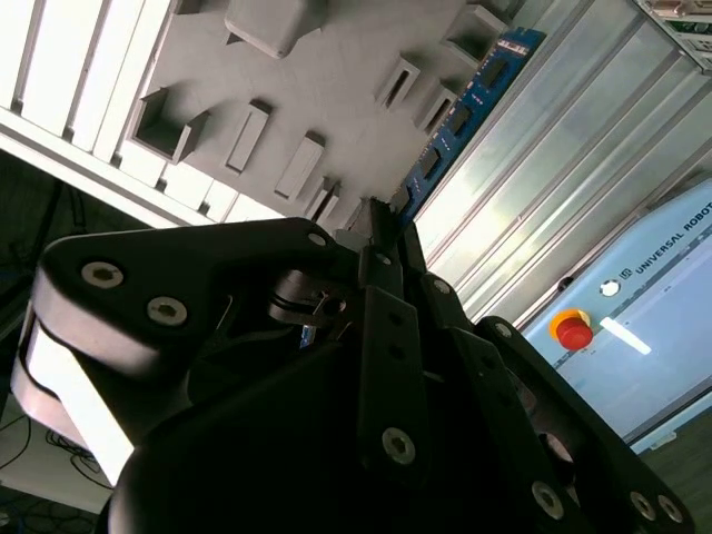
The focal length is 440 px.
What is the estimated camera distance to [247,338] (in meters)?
0.099

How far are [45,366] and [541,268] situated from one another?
40.4 cm

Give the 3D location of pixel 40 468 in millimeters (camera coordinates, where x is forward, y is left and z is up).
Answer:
(1687, 1216, -796)

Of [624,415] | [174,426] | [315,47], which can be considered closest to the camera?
[174,426]

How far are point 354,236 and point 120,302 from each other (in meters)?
0.081

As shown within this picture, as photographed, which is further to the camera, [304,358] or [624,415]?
[624,415]

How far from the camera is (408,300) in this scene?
13.1cm

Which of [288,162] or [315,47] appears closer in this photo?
[315,47]

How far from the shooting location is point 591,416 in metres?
0.103

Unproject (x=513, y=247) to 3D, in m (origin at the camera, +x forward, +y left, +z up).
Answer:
(0.398, -0.144, 0.014)

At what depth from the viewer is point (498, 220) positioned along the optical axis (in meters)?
0.385

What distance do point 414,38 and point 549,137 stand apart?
0.132 meters

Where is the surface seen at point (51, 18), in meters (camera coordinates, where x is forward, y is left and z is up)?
(0.308, 0.214, 0.173)

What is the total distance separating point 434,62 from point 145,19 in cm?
20.7

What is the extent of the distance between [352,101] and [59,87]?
0.224 m

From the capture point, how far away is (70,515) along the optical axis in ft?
6.354

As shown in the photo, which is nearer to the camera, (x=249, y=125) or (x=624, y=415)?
(x=249, y=125)

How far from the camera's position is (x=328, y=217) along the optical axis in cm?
37.8

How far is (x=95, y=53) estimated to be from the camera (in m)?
0.320

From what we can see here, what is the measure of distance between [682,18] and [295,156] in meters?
0.264

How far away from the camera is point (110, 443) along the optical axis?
6.8 cm

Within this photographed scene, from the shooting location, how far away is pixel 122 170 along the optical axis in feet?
1.205

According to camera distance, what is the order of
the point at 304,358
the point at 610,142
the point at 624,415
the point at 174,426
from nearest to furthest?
the point at 174,426 → the point at 304,358 → the point at 610,142 → the point at 624,415
